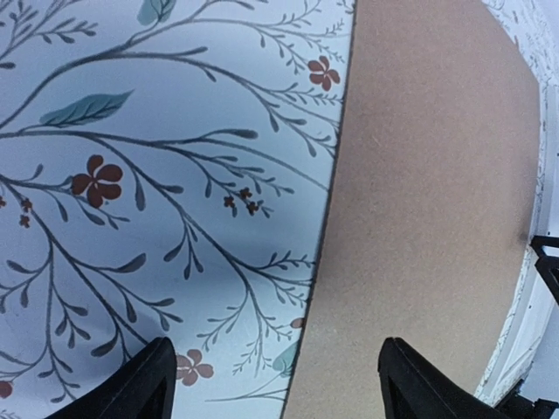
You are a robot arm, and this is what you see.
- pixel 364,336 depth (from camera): 14.0 centimetres
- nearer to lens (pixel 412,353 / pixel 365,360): pixel 412,353
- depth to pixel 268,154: 10.3 centimetres
